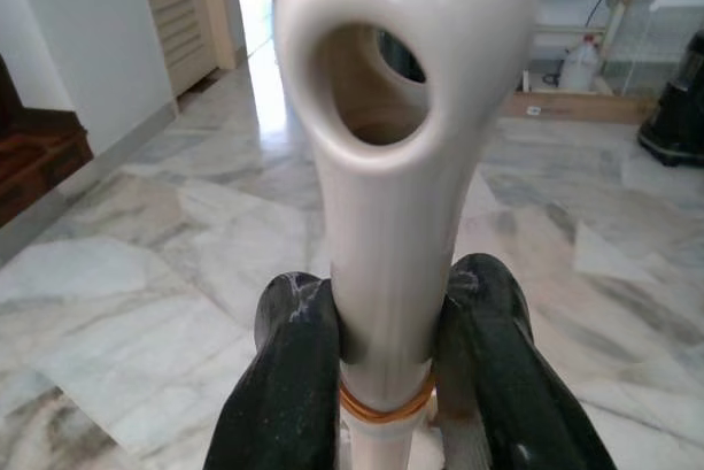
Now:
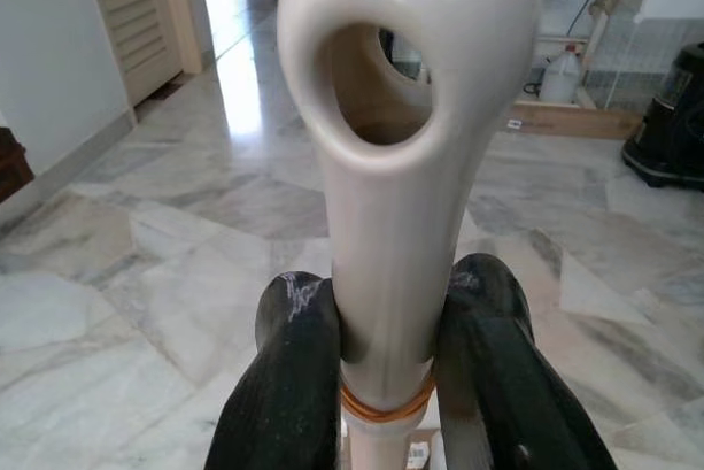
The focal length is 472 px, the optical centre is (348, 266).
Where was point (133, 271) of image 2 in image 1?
[184, 236]
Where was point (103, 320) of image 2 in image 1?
[161, 275]
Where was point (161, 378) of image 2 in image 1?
[214, 322]
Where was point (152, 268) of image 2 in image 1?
[200, 234]
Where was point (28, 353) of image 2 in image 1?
[97, 301]
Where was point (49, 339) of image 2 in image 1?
[115, 290]
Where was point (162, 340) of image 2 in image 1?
[213, 292]
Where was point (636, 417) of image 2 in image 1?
[642, 358]
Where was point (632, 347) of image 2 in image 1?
[640, 301]
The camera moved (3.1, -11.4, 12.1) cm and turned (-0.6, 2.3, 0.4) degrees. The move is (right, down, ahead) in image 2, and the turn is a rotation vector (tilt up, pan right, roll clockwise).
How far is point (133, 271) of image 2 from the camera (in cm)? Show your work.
Same point in image 1: (184, 236)
Lens distortion: small
Corrected for the turn = (184, 236) rotated by (0.6, -2.3, -0.4) degrees = (162, 232)
Disparity in y = 232 - 271 = -39 px
Pixels from centre = 232 - 266 = -34 px
Depth = (focal length * move down - pixels from centre * move ahead) / disparity = (472 * (-11.4) - (-34) * 12.1) / (-39) = (-5380.8 - (-411.4)) / (-39) = -4969.4 / (-39) = 127.4 cm
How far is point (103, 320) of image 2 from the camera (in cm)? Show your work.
Same point in image 1: (161, 275)
Lens distortion: small
Corrected for the turn = (161, 275) rotated by (0.6, -2.3, -0.4) degrees = (139, 272)
Disparity in y = 272 - 320 = -48 px
Pixels from centre = 272 - 266 = 6 px
Depth = (focal length * move down - pixels from centre * move ahead) / disparity = (472 * (-11.4) - 6 * 12.1) / (-48) = (-5380.8 - 72.6) / (-48) = -5453.4 / (-48) = 113.6 cm
